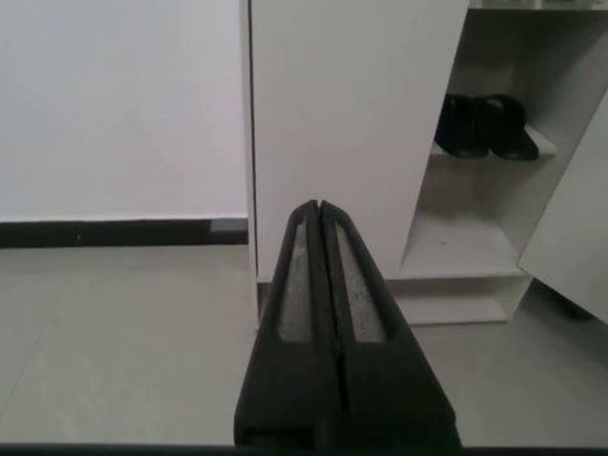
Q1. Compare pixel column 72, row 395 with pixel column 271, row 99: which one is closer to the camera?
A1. It looks like pixel column 271, row 99 is nearer.

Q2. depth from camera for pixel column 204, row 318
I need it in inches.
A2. 30.1 inches from the camera.

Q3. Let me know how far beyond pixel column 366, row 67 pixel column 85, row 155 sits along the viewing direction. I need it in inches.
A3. About 11.9 inches further away.

